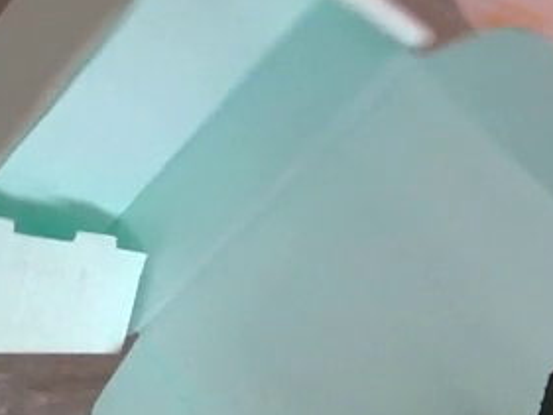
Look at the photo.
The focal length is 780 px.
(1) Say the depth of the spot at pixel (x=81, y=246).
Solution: 258 mm
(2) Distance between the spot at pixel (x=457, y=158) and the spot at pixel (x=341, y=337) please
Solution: 65 mm
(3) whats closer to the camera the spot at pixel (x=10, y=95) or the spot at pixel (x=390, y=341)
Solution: The spot at pixel (x=10, y=95)
